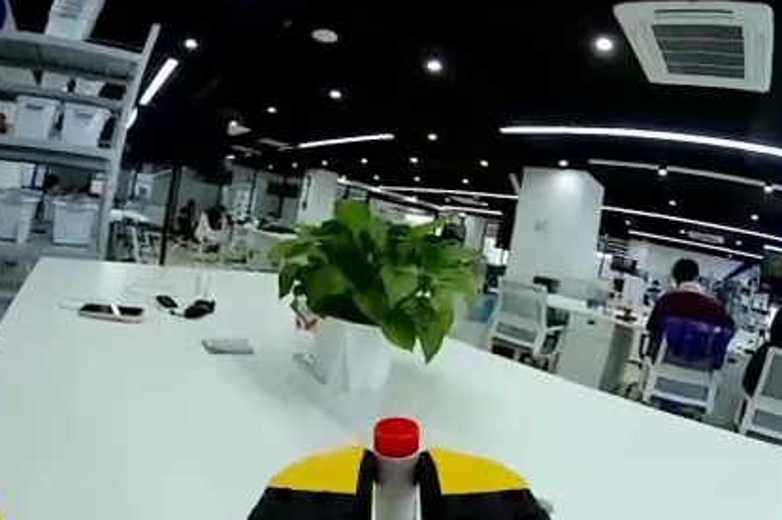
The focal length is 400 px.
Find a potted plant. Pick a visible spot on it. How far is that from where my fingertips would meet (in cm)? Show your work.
Where the fingertips would meet: pixel (418, 434), depth ≈ 12.8 cm
Potted plant: pixel (375, 277), depth ≈ 61.4 cm
Forward = object depth − fingertip depth = 61.4 − 12.8 = 48.6 cm
Right of the fingertips ≈ -2.6 cm
Down from the fingertips ≈ -4.7 cm
Distance = √(forward² + right² + down²) = √(48.6² + (-2.6)² + (-4.7)²) = 48.9 cm
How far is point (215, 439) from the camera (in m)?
0.427
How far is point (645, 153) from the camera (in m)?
4.085
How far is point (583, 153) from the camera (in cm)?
471.7
